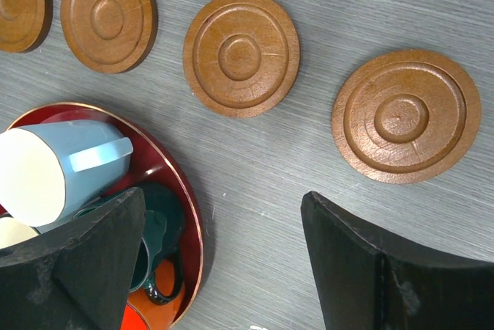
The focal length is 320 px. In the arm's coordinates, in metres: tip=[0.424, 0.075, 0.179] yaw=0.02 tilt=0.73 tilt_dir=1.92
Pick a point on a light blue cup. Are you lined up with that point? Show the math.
Light blue cup: at (57, 161)
Spot straight below the gripper: (273, 144)
Offset right in the image ≈ -0.149 m
Offset up in the image ≈ -0.003 m
Image right, in the arm's axes = (cos(yaw), sin(yaw)) = (cos(0.02), sin(0.02)) = (1.000, 0.020)
Image up, in the arm's axes = (-sin(yaw), cos(yaw)) = (-0.020, 1.000)
Move = offset right × image right + offset up × image up = -0.149 × (1.000, 0.020) + (-0.003) × (-0.020, 1.000) = (-0.149, -0.006) m
Goal = tip + move = (0.424, 0.075) + (-0.149, -0.006) = (0.275, 0.069) m
Length of the move = √((-0.149)² + (-0.006)²) = 0.149 m
Lined up (within 0.02 m)? 0.149 ≥ 0.02, so no
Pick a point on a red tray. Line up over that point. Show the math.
Red tray: at (154, 166)
Spot straight below the gripper: (273, 144)
Offset right in the image ≈ -0.129 m
Offset up in the image ≈ -0.029 m
Image right, in the arm's axes = (cos(yaw), sin(yaw)) = (cos(0.02), sin(0.02)) = (1.000, 0.020)
Image up, in the arm's axes = (-sin(yaw), cos(yaw)) = (-0.020, 1.000)
Move = offset right × image right + offset up × image up = -0.129 × (1.000, 0.020) + (-0.029) × (-0.020, 1.000) = (-0.128, -0.032) m
Goal = tip + move = (0.424, 0.075) + (-0.128, -0.032) = (0.296, 0.043) m
Length of the move = √((-0.128)² + (-0.032)²) = 0.132 m
Lined up to begin with (within 0.02 m)? 0.132 ≥ 0.02, so no
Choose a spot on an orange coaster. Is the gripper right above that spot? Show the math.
Orange coaster: at (108, 9)
Spot straight below the gripper: (273, 144)
Offset right in the image ≈ -0.166 m
Offset up in the image ≈ 0.131 m
Image right, in the arm's axes = (cos(yaw), sin(yaw)) = (cos(0.02), sin(0.02)) = (1.000, 0.020)
Image up, in the arm's axes = (-sin(yaw), cos(yaw)) = (-0.020, 1.000)
Move = offset right × image right + offset up × image up = -0.166 × (1.000, 0.020) + 0.131 × (-0.020, 1.000) = (-0.169, 0.128) m
Goal = tip + move = (0.424, 0.075) + (-0.169, 0.128) = (0.255, 0.203) m
Length of the move = √((-0.169)² + 0.128²) = 0.212 m
Lined up (within 0.02 m)? 0.212 ≥ 0.02, so no
